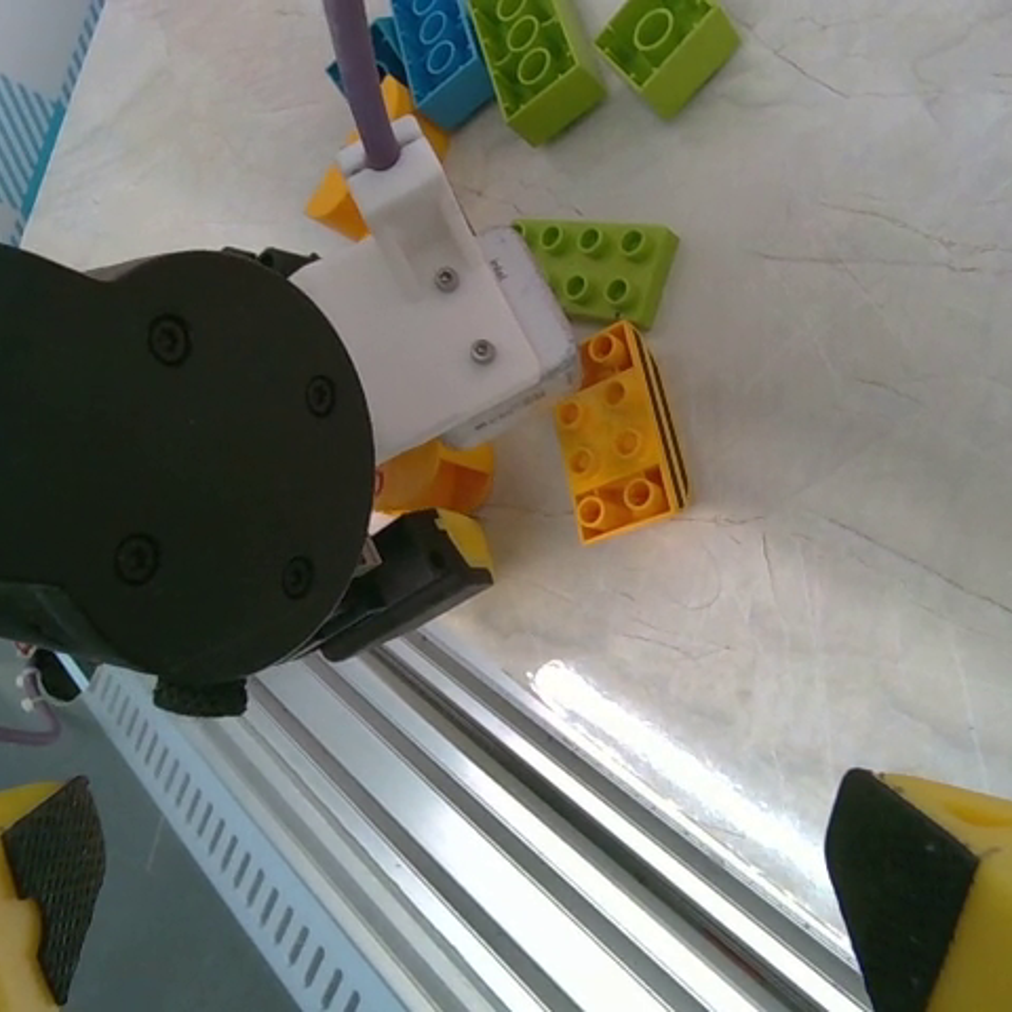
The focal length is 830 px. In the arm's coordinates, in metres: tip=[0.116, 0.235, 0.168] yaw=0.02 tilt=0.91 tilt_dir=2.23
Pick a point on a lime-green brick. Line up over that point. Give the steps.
Lime-green brick: at (667, 43)
Spot straight below the gripper: (835, 751)
Error right in the picture ≈ -0.019 m
Error up in the picture ≈ 0.211 m
Picture right, in the arm's axes = (cos(yaw), sin(yaw)) = (cos(0.02), sin(0.02)) = (1.000, 0.020)
Picture up, in the arm's axes = (-sin(yaw), cos(yaw)) = (-0.020, 1.000)
Move = error right · picture right + error up · picture up = -0.019 · (1.000, 0.020) + 0.211 · (-0.020, 1.000) = (-0.023, 0.211) m
Goal = tip + move = (0.116, 0.235) + (-0.023, 0.211) = (0.093, 0.446) m
Length of the move = √((-0.023)² + 0.211²) = 0.212 m
Already lined up (within 0.02 m)? 0.212 ≥ 0.02, so no
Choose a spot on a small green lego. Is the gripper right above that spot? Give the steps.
Small green lego: at (608, 273)
Spot straight below the gripper: (835, 751)
Error right in the picture ≈ -0.051 m
Error up in the picture ≈ 0.150 m
Picture right, in the arm's axes = (cos(yaw), sin(yaw)) = (cos(0.02), sin(0.02)) = (1.000, 0.020)
Picture up, in the arm's axes = (-sin(yaw), cos(yaw)) = (-0.020, 1.000)
Move = error right · picture right + error up · picture up = -0.051 · (1.000, 0.020) + 0.150 · (-0.020, 1.000) = (-0.054, 0.149) m
Goal = tip + move = (0.116, 0.235) + (-0.054, 0.149) = (0.062, 0.384) m
Length of the move = √((-0.054)² + 0.149²) = 0.158 m
Lined up (within 0.02 m)? 0.158 ≥ 0.02, so no
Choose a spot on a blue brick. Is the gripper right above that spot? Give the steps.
Blue brick: at (443, 57)
Spot straight below the gripper: (835, 751)
Error right in the picture ≈ -0.110 m
Error up in the picture ≈ 0.260 m
Picture right, in the arm's axes = (cos(yaw), sin(yaw)) = (cos(0.02), sin(0.02)) = (1.000, 0.020)
Picture up, in the arm's axes = (-sin(yaw), cos(yaw)) = (-0.020, 1.000)
Move = error right · picture right + error up · picture up = -0.110 · (1.000, 0.020) + 0.260 · (-0.020, 1.000) = (-0.115, 0.258) m
Goal = tip + move = (0.116, 0.235) + (-0.115, 0.258) = (0.001, 0.493) m
Length of the move = √((-0.115)² + 0.258²) = 0.282 m
Lined up (within 0.02 m)? 0.282 ≥ 0.02, so no
